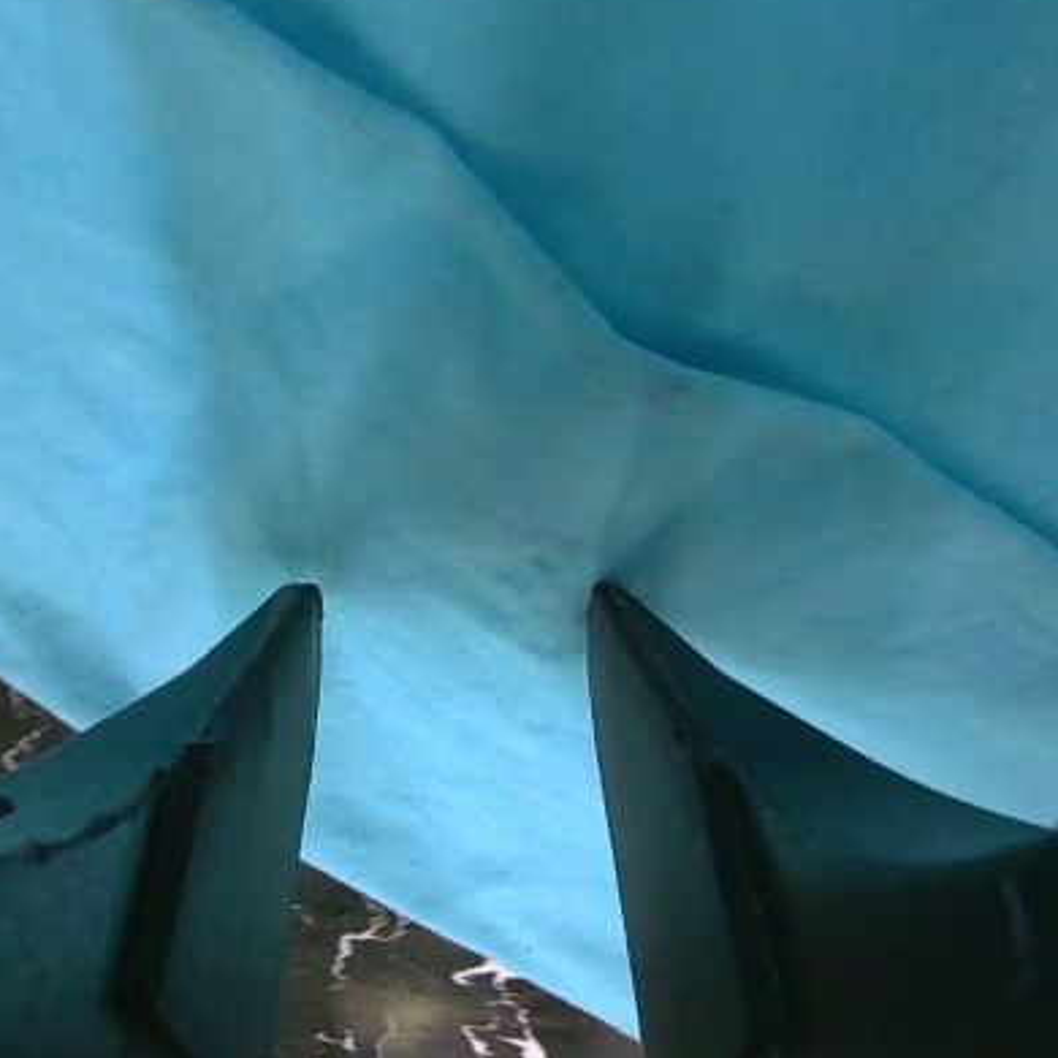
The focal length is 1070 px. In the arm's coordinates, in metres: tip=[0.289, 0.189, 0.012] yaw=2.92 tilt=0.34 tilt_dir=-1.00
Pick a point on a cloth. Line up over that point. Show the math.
Cloth: at (769, 215)
Where the gripper would land: (458, 590)
Offset right in the picture ≈ 0.034 m
Offset up in the picture ≈ 0.060 m
Picture right, in the arm's axes = (cos(yaw), sin(yaw)) = (cos(2.92), sin(2.92)) = (-0.976, 0.220)
Picture up, in the arm's axes = (-sin(yaw), cos(yaw)) = (-0.220, -0.976)
Move = offset right · picture right + offset up · picture up = 0.034 · (-0.976, 0.220) + 0.060 · (-0.220, -0.976) = (-0.046, -0.051) m
Target = tip + move = (0.289, 0.189) + (-0.046, -0.051) = (0.243, 0.138) m
Distance to move = √((-0.046)² + (-0.051)²) = 0.069 m
Lined up already (within 0.02 m)? 0.069 ≥ 0.02, so no
